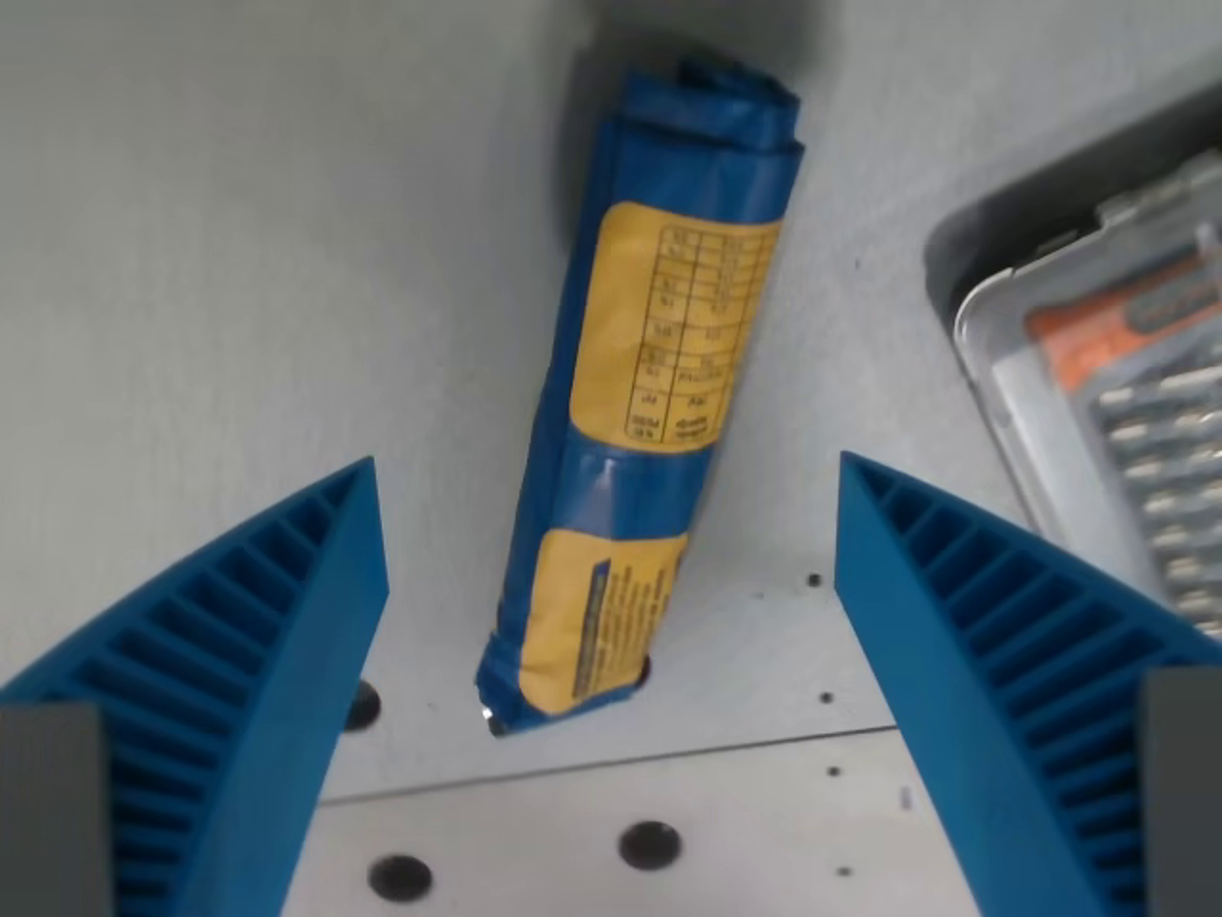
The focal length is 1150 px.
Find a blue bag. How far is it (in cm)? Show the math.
Pixel: (646, 392)
Opposite edges: (556, 718), (719, 66)
Span in pixels = sqrt((719 - 556)**2 + (718 - 66)**2) = 672 px
Physical span ~ 14.5 cm
Distance from the camera = focal length * physical span / span in pixels = 1150 * 14.5 / 672 = 24.8 cm
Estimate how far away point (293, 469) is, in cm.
26.7
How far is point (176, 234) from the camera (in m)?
0.242
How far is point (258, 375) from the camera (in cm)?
25.7
